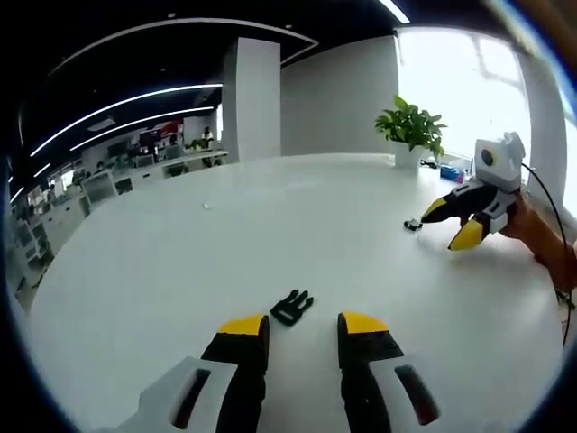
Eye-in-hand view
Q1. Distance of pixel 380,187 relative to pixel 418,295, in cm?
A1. 35.7 centimeters

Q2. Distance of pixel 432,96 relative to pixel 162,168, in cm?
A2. 319.8 centimeters

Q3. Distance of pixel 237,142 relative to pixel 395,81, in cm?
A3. 218.1 centimeters

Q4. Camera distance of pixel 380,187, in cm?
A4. 43.9 centimeters

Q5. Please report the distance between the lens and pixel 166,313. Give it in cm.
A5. 11.9 centimeters

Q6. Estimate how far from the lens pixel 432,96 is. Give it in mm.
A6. 1369 millimeters

